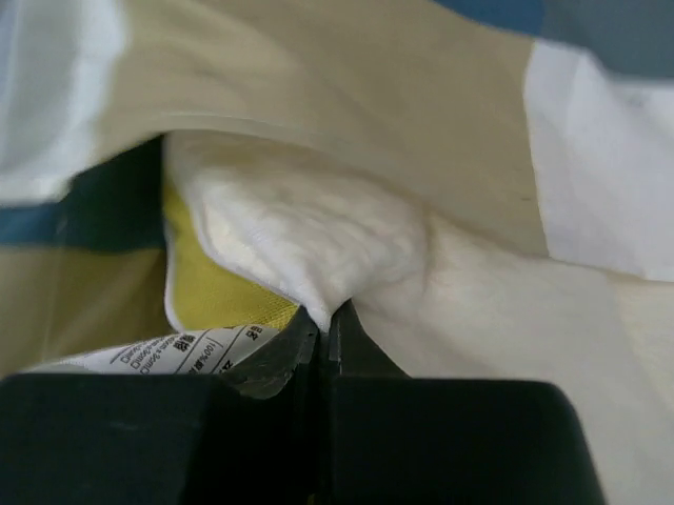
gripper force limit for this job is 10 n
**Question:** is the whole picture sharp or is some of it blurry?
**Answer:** it's fairly soft overall, with the edges and the nearest parts looking blurry.

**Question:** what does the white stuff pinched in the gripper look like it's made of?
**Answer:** it looks like a soft, slightly fuzzy fabric.

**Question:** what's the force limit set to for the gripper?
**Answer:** 10 n

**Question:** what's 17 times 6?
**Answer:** 102

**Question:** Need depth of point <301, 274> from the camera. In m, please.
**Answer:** 0.120 m

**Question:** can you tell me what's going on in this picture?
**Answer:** a dark gripper is pinching a bit of white cloth, with a printed white tag, some yellow material and striped fabric around it.

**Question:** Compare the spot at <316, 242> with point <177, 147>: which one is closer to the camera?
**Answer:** the spot at <316, 242>

